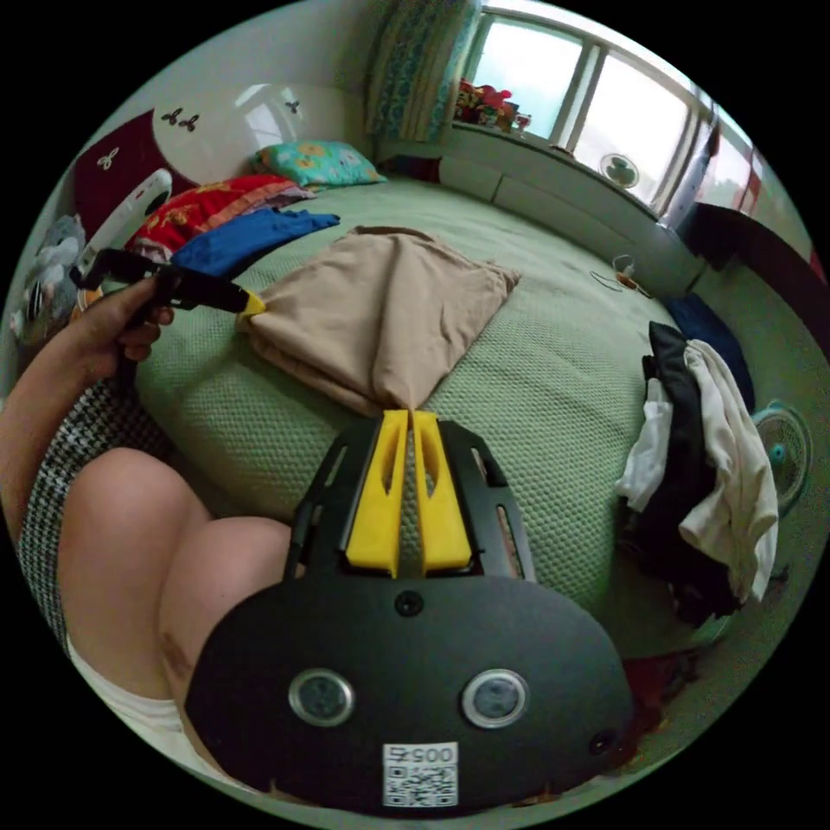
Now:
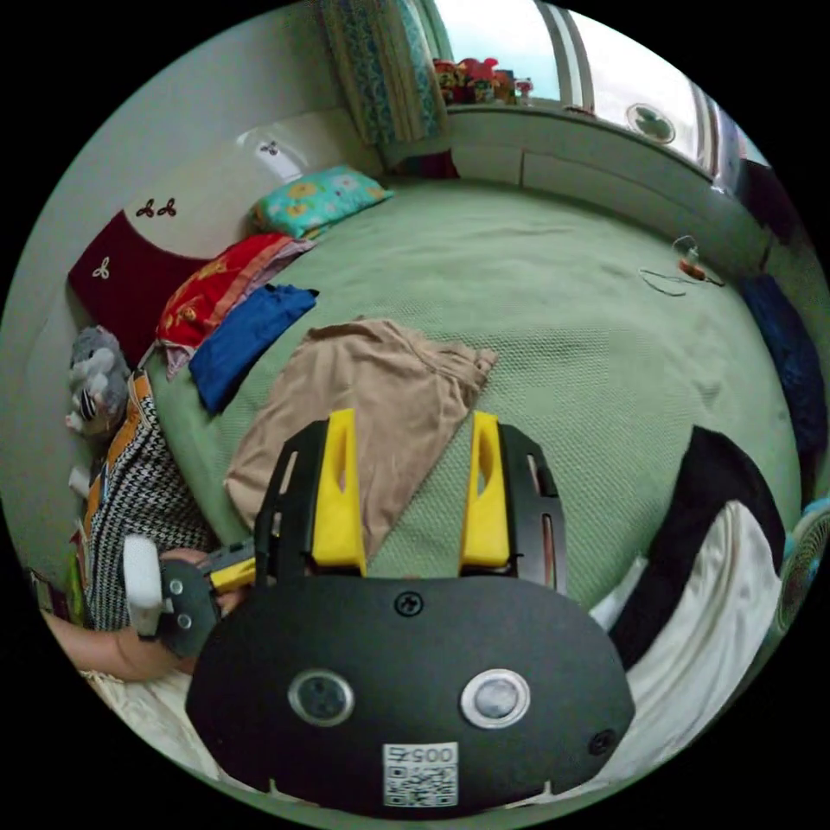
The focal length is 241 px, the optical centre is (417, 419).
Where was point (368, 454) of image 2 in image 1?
[441, 303]
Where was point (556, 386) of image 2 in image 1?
[554, 304]
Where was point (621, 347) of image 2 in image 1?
[586, 299]
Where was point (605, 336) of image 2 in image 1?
[575, 291]
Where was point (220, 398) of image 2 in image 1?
[223, 272]
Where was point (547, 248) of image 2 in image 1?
[522, 241]
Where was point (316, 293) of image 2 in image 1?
[338, 217]
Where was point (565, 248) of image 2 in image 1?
[534, 245]
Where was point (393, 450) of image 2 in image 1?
[462, 304]
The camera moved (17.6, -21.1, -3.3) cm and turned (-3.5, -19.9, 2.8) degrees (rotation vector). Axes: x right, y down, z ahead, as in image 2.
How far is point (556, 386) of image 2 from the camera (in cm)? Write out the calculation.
Match in image 1: (554, 304)
Lens distortion: too large to triangulate
Depth by eye ≈ 29.7 cm
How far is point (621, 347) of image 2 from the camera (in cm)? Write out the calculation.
Match in image 1: (586, 299)
Lens distortion: too large to triangulate
Depth by eye ≈ 30.5 cm
